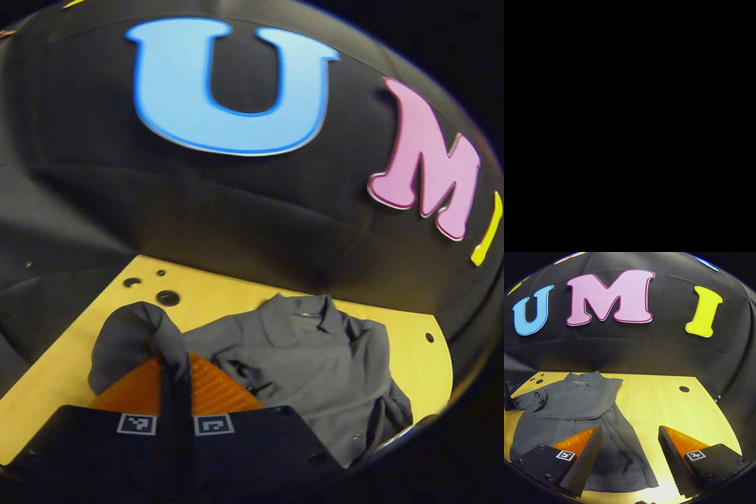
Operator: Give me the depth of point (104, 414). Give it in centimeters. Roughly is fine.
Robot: It's 5 cm away.
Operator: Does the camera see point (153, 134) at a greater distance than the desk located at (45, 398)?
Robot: yes
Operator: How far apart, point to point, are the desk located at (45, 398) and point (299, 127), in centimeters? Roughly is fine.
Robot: Best guess: 61 cm.
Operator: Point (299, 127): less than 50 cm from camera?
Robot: yes
